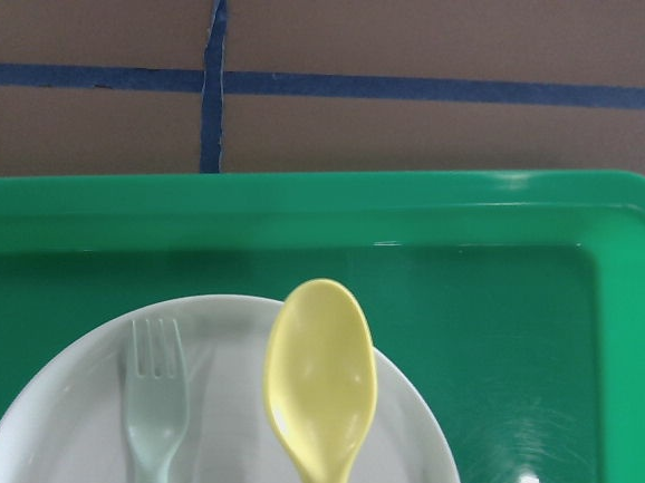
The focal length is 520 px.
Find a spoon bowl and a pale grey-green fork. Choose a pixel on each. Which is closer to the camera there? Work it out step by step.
Spoon bowl: at (320, 380), depth ≈ 15.8 cm
Pale grey-green fork: at (155, 413), depth ≈ 20.2 cm
Compare the depths: 15.8 < 20.2
Answer: spoon bowl
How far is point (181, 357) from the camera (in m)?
0.20
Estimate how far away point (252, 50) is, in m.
0.23
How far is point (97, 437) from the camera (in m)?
0.20
